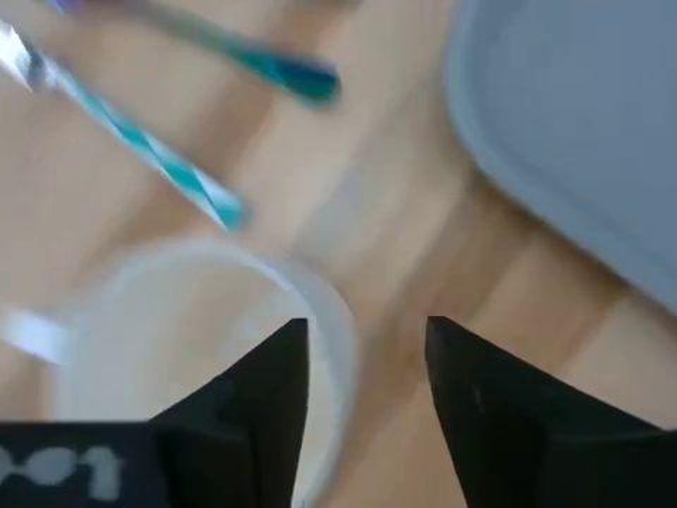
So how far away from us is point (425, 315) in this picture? It's 8.3 in away.
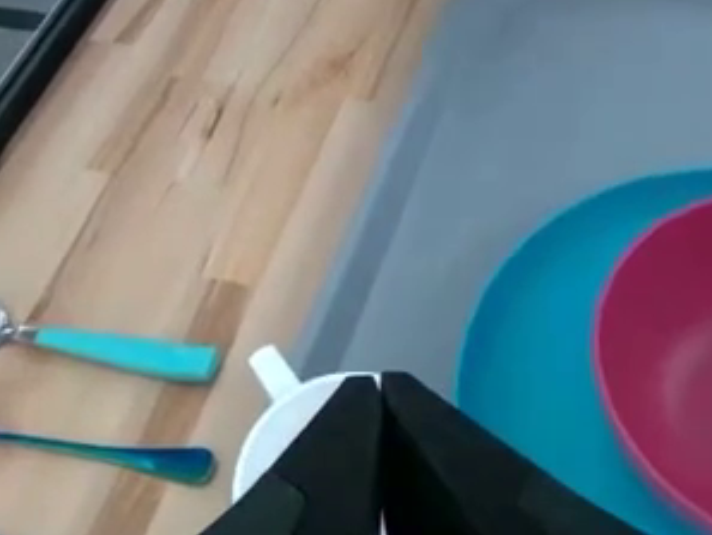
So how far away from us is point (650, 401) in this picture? It's 13.8 in away.
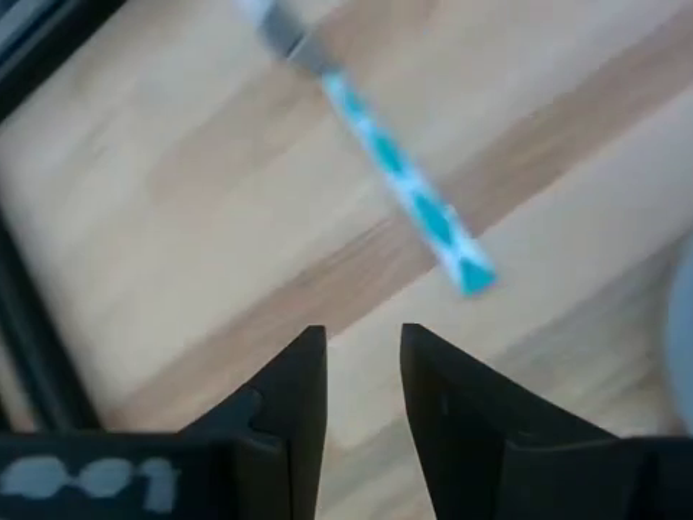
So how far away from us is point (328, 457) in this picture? It's 8.2 in away.
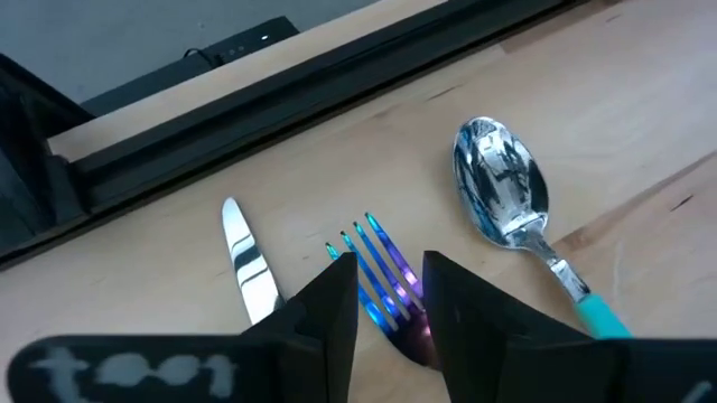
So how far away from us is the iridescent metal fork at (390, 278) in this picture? It's 5.9 in away.
